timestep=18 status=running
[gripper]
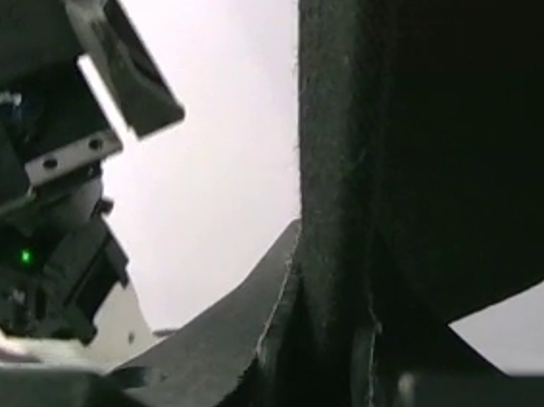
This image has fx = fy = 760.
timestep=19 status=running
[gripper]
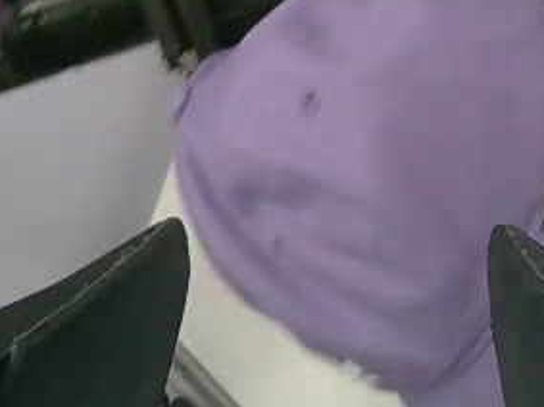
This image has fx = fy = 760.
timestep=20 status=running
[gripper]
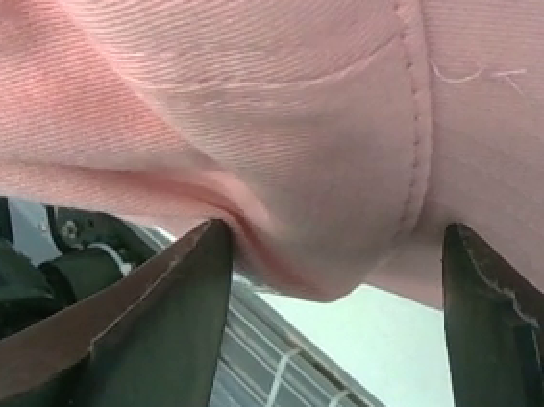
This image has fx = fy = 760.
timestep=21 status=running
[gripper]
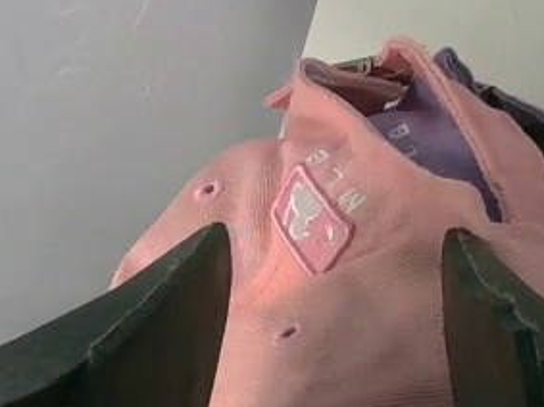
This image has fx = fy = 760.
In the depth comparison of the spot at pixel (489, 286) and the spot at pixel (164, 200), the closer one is the spot at pixel (489, 286).
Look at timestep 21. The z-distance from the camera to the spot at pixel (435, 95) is 0.195 meters.
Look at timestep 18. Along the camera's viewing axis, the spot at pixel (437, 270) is 0.170 meters out.
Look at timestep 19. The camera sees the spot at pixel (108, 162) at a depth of 0.887 meters.
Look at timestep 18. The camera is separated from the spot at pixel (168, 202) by 0.879 meters.
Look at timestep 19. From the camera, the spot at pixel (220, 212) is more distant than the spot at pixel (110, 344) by 0.181 meters.
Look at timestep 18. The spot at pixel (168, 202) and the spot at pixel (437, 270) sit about 0.725 meters from each other.
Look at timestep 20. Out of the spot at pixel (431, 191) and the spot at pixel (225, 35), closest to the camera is the spot at pixel (225, 35).
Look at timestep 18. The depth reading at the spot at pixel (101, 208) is 0.454 meters.
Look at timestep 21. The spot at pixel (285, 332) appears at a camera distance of 0.169 meters.
